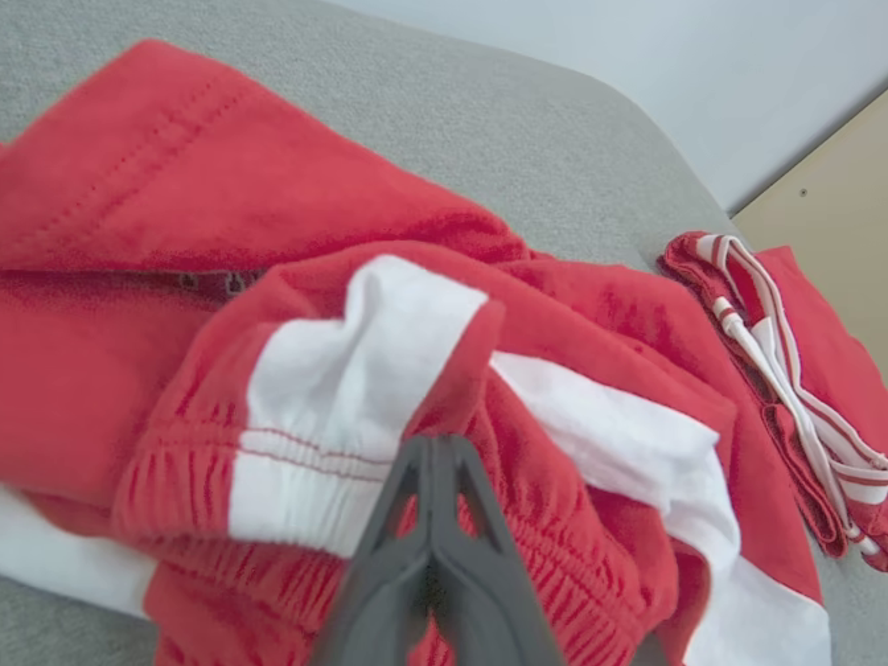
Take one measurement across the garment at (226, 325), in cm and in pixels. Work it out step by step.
Actual span: about 11.1 cm
Edges: (93, 601), (323, 126)
Span in pixels = sqrt((323 - 93)^2 + (601 - 126)^2) = 528 px
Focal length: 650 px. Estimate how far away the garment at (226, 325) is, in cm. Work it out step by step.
Depth = focal length * actual span / span in pixels = 650 * 11.1 / 528 = 13.7 cm
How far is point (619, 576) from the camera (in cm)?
12.6
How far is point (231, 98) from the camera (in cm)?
13.1
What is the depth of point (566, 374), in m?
0.135
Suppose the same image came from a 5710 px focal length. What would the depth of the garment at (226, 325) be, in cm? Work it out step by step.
Depth = focal length * actual span / span in pixels = 5710 * 11.1 / 528 = 120.0 cm
